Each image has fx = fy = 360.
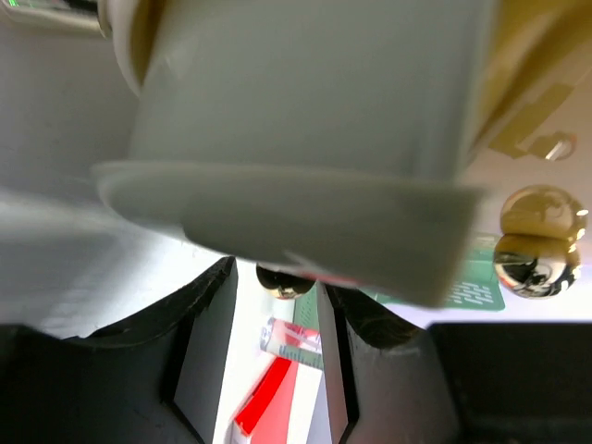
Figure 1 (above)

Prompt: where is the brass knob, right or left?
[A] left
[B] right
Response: B

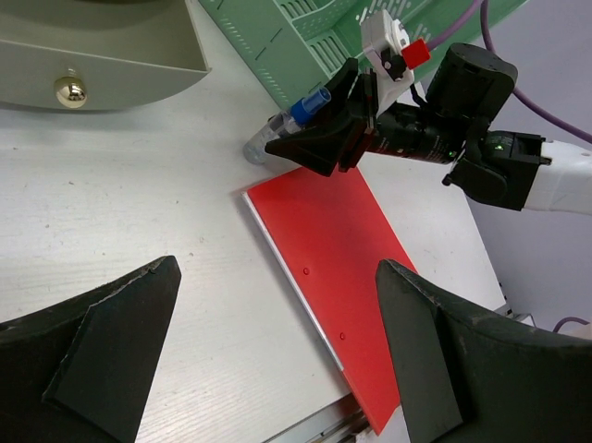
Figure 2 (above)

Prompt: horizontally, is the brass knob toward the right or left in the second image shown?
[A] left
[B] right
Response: A

